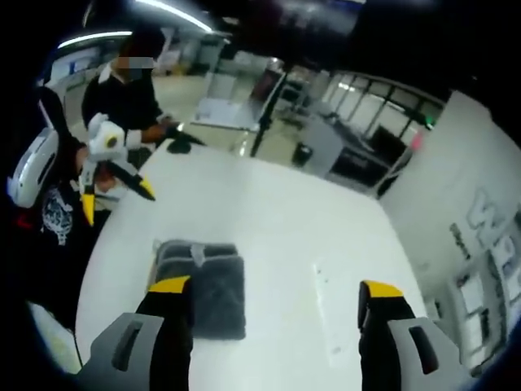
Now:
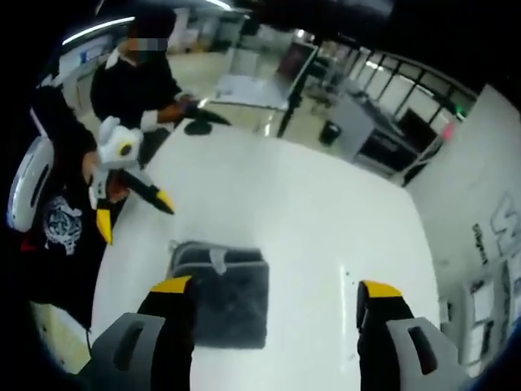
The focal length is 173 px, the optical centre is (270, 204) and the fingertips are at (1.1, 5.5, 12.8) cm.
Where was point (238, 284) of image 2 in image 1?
[216, 276]
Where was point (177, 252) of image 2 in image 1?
[160, 249]
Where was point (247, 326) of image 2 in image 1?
[226, 313]
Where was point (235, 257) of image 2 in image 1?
[213, 251]
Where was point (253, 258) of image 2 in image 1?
[229, 252]
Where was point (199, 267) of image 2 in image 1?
[182, 261]
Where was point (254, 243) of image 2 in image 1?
[230, 240]
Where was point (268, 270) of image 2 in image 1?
[243, 263]
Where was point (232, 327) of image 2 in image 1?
[212, 314]
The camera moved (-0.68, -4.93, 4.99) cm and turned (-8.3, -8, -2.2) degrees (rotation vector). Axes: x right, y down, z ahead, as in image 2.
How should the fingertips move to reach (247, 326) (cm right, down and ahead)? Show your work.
Match in image 1: (226, 313)
Lens distortion: too large to triangulate
Depth ≈ 22.0 cm
Right of the camera ≈ -3.6 cm
Down from the camera ≈ 19.1 cm
From the fingertips = (right, down, depth) - fingertips = (-3.6, 19.1, 22.0) - (1.1, 5.5, 12.8) = (-4.7, 13.6, 9.2) cm
Would the fingertips close on that exact spot? no
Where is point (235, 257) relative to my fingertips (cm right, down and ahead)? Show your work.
Match in image 1: (213, 251)
Lens distortion: small
Corrected for the turn = (213, 251) rotated by (8.3, 8, 2.2) degrees = (239, 222)
Parallax in y = 222 - 257 = -35 px
Pixels from centre = 222 - 204 = 18 px
Depth = (focal length × move down - pixels from centre × move ahead) / parallax = (173 × (-4.93) - 18 × 4.99) / (-35) = (-852.89 - 89.82) / (-35) = -942.71 / (-35) = 26.9 cm
Right of the camera ≈ -5.7 cm
Down from the camera ≈ 8.6 cm
From the fingertips = (right, down, depth) - fingertips = (-5.7, 8.6, 26.9) - (1.1, 5.5, 12.8) = (-6.8, 3.1, 14.1) cm
Would the fingertips close on that exact spot? no
